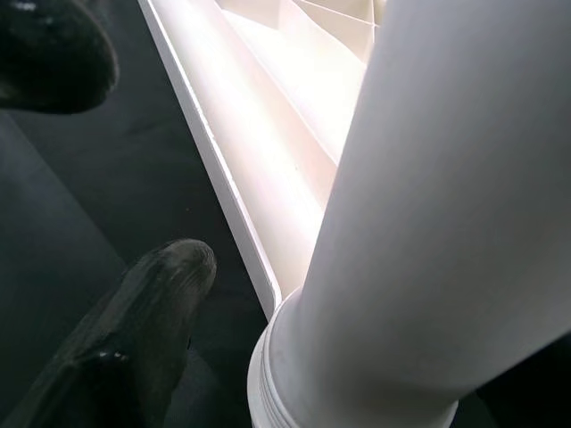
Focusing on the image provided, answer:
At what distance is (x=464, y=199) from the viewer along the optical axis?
4.8 centimetres

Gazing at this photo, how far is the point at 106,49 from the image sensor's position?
3.19 inches

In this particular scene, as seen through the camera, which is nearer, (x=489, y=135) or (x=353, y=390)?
(x=489, y=135)

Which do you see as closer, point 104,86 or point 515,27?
point 515,27

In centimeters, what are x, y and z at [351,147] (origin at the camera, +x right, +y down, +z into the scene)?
(1.1, -1.1, 6.1)

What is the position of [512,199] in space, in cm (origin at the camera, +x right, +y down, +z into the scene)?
(2.9, -0.1, 4.6)

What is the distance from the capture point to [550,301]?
0.202ft

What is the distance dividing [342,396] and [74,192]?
20.6cm

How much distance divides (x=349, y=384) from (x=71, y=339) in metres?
0.049

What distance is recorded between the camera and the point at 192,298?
0.246ft

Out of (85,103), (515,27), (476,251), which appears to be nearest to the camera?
(515,27)

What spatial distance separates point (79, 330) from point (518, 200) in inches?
2.81

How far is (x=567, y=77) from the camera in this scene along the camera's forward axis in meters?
0.035

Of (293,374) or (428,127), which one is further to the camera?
(293,374)

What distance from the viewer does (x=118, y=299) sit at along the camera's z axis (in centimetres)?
6.3

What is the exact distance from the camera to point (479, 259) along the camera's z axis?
5.6cm

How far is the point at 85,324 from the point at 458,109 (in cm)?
6.7

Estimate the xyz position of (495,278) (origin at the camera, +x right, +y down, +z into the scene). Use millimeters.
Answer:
(34, 11, 58)

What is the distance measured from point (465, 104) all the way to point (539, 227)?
2.2 centimetres

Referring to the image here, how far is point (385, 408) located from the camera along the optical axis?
6.8 cm

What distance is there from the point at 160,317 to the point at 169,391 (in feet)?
0.049

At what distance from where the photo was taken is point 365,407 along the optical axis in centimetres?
6.8

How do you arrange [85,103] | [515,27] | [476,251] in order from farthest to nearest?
[85,103] → [476,251] → [515,27]
